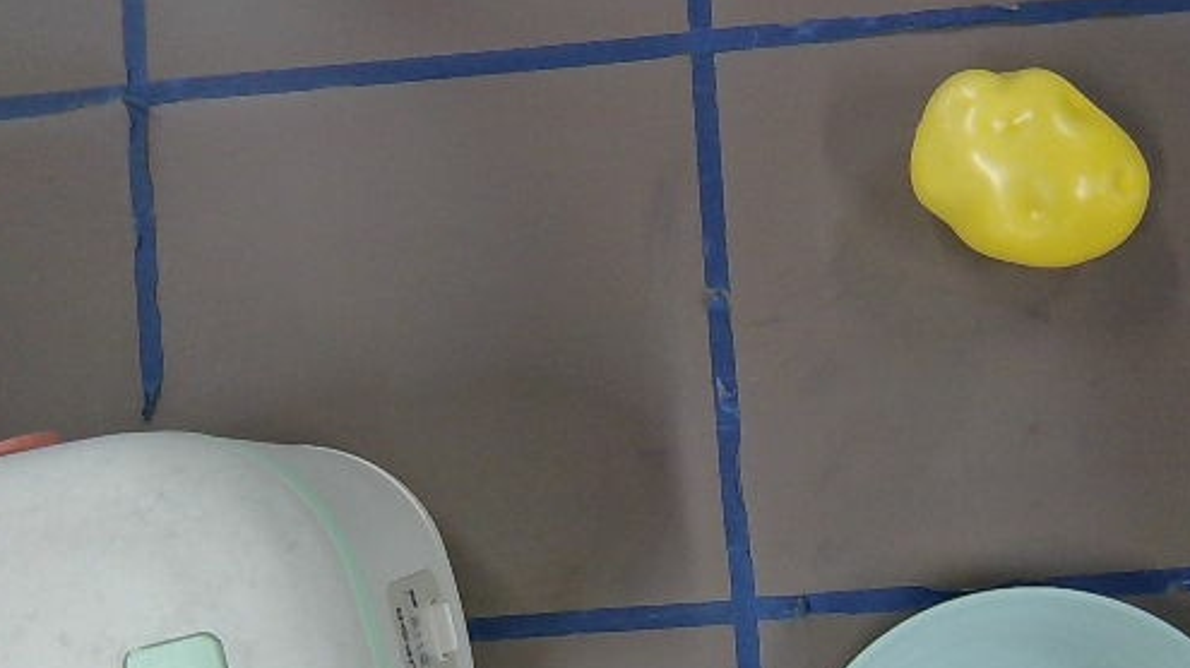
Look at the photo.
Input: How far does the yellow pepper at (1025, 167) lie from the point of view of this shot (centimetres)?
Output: 41.8 cm
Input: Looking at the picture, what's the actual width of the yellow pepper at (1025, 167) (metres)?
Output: 0.091 m
